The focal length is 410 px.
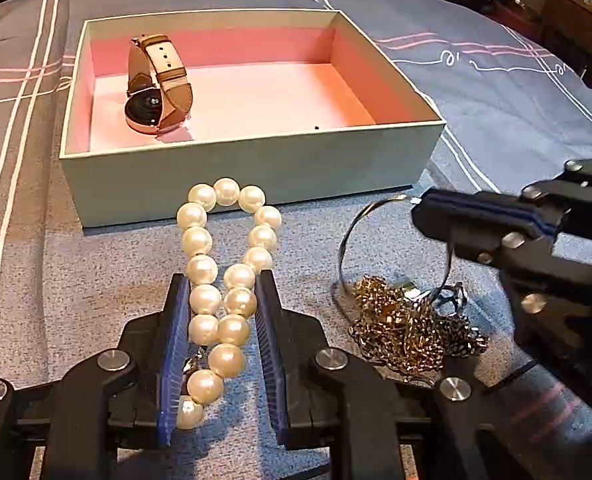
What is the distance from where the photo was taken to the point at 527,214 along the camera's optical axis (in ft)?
0.441

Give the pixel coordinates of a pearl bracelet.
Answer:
[225,284]

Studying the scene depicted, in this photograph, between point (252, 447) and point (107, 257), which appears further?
point (107, 257)

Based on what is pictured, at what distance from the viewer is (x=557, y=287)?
11.0 centimetres

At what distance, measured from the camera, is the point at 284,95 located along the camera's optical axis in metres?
0.285

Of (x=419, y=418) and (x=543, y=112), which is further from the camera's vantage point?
(x=543, y=112)

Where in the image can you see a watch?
(158, 85)

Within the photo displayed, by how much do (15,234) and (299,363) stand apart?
0.175 m

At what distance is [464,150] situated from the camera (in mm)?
291

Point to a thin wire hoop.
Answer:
(364, 244)

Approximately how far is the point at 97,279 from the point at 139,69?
14.0 cm

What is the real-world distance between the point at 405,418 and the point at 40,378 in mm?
140

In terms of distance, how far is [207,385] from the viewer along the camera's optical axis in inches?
4.31

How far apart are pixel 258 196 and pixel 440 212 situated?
0.239ft

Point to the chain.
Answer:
(407, 327)

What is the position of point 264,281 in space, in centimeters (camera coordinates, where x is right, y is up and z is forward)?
(-0.9, -1.2, 12.1)

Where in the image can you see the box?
(258,178)

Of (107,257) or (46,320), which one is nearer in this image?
(46,320)

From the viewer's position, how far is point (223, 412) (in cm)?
14.6

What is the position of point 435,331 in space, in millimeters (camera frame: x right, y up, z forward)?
(68, -45, 187)

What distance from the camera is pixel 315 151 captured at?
7.69 inches

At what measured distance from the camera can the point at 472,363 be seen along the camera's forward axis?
0.594 feet
